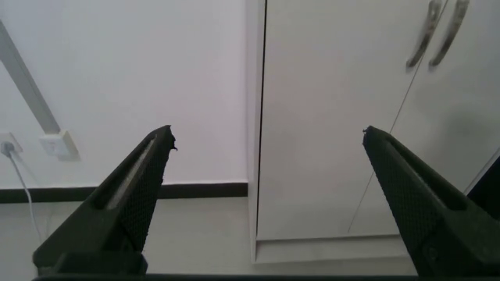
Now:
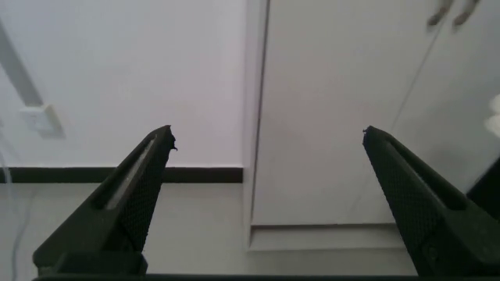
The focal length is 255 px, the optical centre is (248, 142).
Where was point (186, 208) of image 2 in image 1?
[195, 222]
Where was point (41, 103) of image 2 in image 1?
[58, 130]
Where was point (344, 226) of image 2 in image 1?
[347, 237]
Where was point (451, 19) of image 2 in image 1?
[431, 58]
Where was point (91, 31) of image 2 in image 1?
[104, 65]
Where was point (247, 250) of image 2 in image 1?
[253, 262]
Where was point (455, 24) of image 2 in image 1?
[435, 62]
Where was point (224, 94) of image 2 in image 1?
[228, 116]
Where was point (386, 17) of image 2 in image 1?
[372, 59]
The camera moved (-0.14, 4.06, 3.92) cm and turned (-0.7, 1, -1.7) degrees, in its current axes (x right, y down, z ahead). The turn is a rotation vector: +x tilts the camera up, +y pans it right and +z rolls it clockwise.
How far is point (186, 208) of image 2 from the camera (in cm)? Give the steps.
Same point in image 1: (195, 222)
Lens distortion: small
Corrected for the turn = (195, 222) rotated by (0.7, -1, 1.7) degrees = (188, 217)
Parallax in y = 217 − 208 = 9 px, too small to triangulate
Estimated depth ≈ 74.0 cm
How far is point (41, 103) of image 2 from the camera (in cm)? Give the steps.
Same point in image 1: (58, 130)
Lens distortion: small
Corrected for the turn = (58, 130) rotated by (0.7, -1, 1.7) degrees = (51, 121)
Parallax in y = 121 − 103 = 18 px
Pixels from centre = 121 − 142 = -21 px
Depth = (focal length × move down − pixels from centre × move ahead) / parallax = (255 × 4.06 − (-21) × 3.92) / 18 = (1035.3 − (-82.32)) / 18 = 1117.62 / 18 = 62.1 cm
